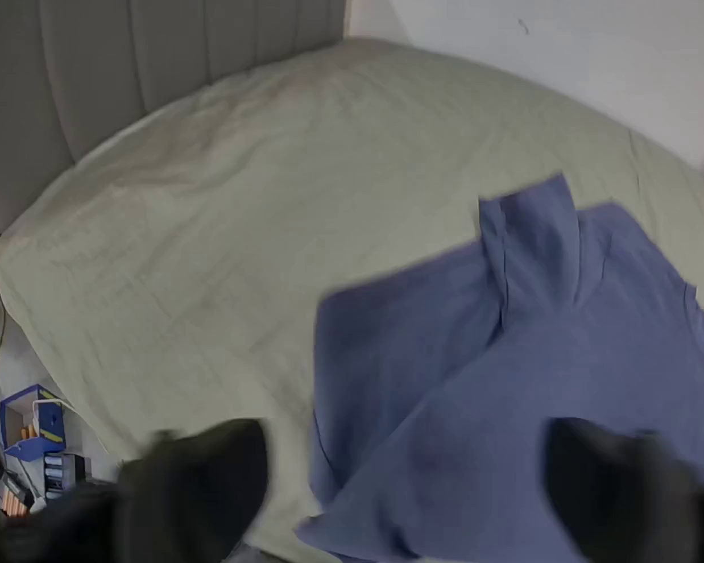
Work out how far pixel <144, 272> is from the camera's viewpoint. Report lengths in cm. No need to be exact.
From the lens, pixel <144, 272> is about 26 cm away.
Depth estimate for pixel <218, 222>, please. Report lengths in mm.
Relative to the camera, pixel <218, 222> sits at a depth of 298 mm.
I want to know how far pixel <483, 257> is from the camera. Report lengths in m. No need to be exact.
In this image, the depth of pixel <483, 257> is roughly 0.28 m.
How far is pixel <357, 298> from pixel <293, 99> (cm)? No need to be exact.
Going straight from pixel <357, 298> to pixel <293, 99> covers 42 cm.
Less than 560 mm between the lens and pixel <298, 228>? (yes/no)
yes
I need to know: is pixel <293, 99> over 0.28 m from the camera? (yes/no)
yes
